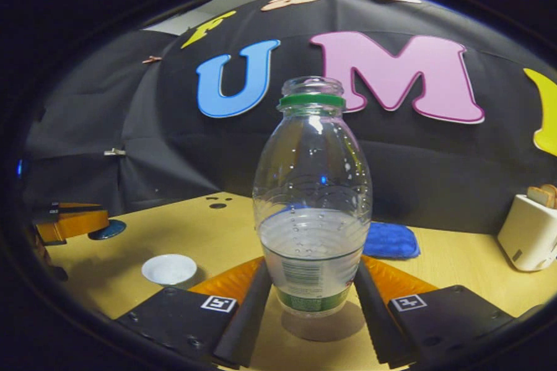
**With the gripper opened to 50 mm, will the bottle @ (312, 181) fit between the fingers?
(A) No
(B) Yes**
(A) No

